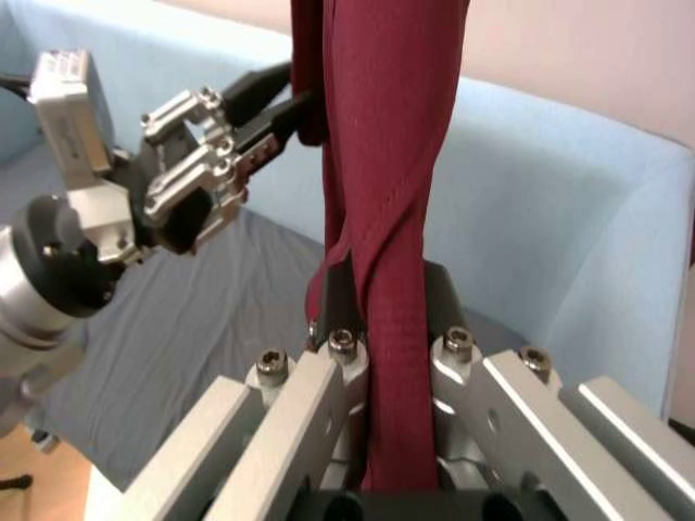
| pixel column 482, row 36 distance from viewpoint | 67.6 centimeters |
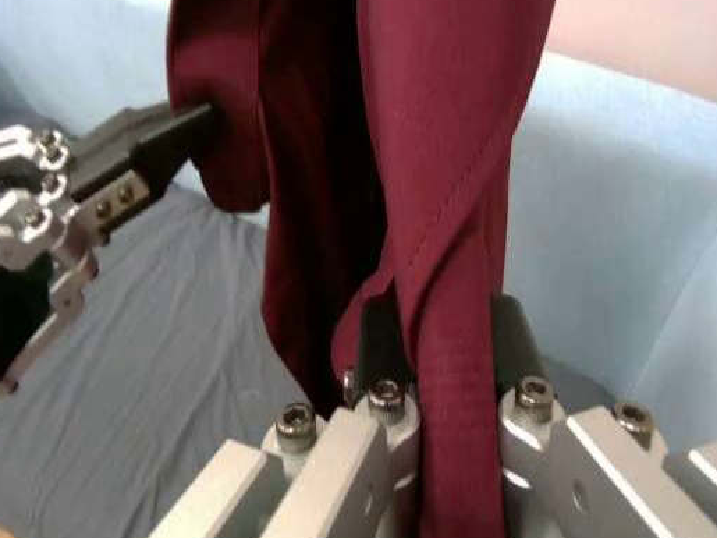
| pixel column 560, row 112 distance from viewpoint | 63.7 centimeters |
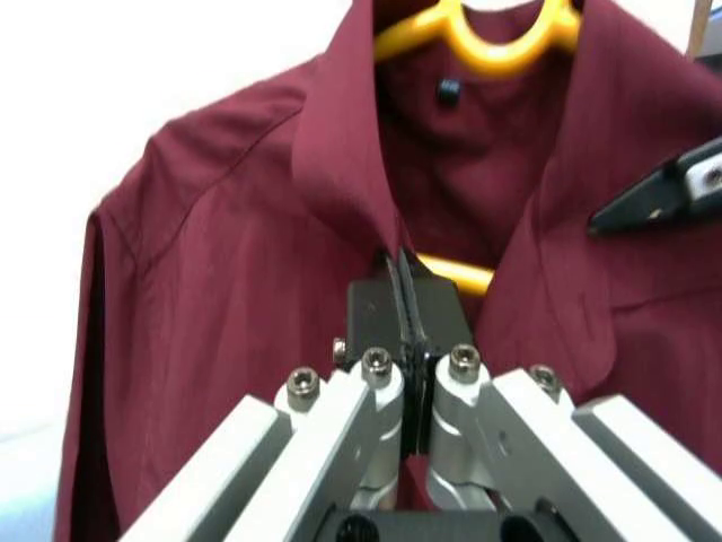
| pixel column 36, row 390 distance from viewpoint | 52.4 centimeters |
